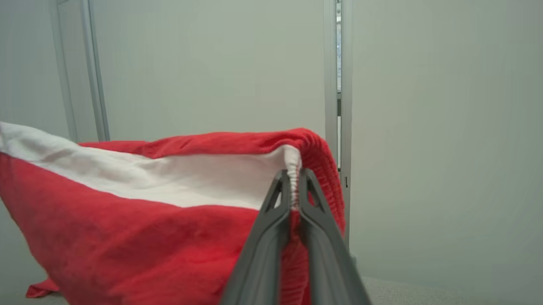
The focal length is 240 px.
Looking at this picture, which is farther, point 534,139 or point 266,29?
point 266,29

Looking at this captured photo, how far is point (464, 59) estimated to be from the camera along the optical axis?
409 mm

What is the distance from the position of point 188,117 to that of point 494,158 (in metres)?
0.737

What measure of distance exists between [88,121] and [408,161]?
42.33 inches

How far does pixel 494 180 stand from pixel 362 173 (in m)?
0.245

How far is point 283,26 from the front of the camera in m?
0.564

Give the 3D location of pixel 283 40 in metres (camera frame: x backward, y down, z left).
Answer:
(-0.570, -0.263, -0.030)

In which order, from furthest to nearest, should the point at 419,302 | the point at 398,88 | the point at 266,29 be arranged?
1. the point at 266,29
2. the point at 398,88
3. the point at 419,302

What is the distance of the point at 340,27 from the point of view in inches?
20.79

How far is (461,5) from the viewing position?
40.9cm

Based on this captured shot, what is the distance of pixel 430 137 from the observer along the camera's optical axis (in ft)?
1.493

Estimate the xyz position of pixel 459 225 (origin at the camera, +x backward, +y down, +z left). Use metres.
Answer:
(-0.470, 0.152, -0.389)

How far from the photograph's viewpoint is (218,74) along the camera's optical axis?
2.122ft

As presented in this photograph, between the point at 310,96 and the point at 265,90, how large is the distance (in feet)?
0.385

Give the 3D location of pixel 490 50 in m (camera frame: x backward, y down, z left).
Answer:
(-0.387, -0.177, -0.379)

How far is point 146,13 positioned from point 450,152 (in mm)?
865

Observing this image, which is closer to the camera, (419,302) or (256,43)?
(419,302)

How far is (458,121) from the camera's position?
1.407ft

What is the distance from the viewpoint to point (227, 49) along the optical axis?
61.9cm

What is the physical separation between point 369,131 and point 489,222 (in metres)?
0.298

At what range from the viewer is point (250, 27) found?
58.4cm

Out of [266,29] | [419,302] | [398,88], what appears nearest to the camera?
[419,302]

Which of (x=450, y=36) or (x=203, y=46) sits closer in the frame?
(x=450, y=36)
